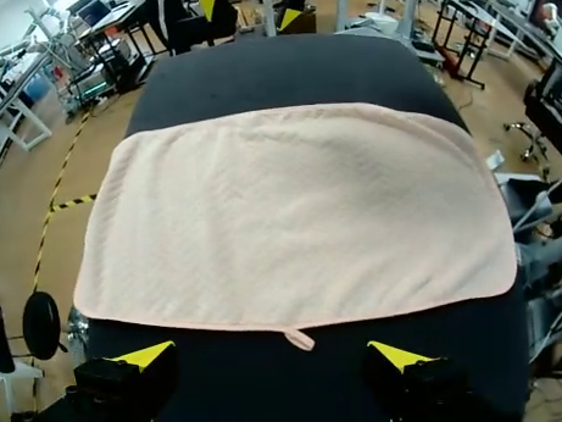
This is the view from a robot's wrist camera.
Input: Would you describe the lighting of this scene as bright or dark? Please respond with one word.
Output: Bright
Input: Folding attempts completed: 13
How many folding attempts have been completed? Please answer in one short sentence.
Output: 13 folding attempts have been completed.
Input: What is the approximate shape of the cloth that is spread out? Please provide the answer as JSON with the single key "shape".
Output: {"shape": "rectangle"}
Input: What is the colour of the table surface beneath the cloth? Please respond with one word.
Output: Black
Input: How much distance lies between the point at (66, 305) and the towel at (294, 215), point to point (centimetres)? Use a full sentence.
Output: The real-world distance between the point at (66, 305) and the towel at (294, 215) is approximately 146.8 cm.
